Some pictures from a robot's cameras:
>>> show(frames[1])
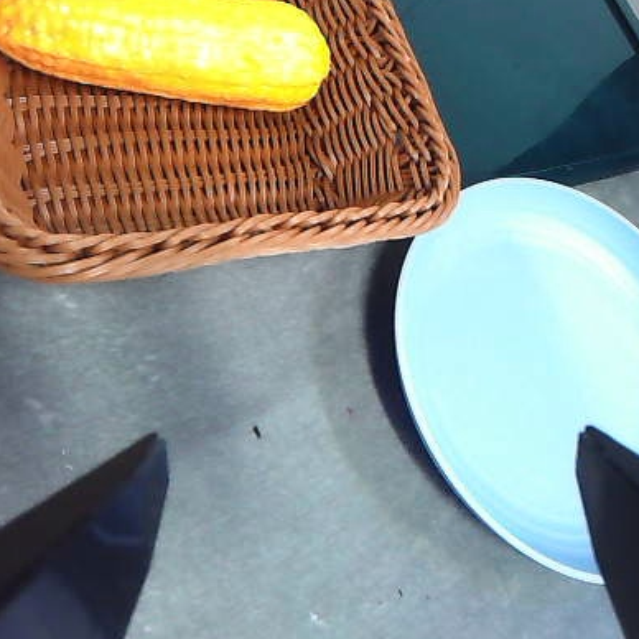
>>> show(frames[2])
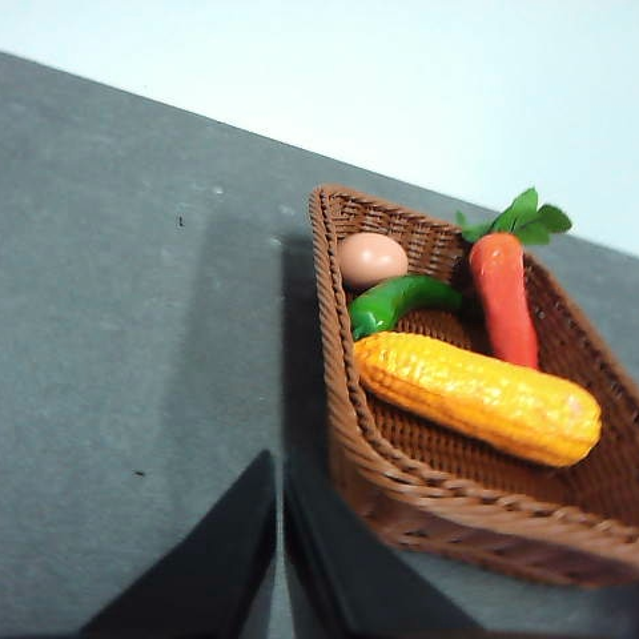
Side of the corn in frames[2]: right.
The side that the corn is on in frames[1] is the left.
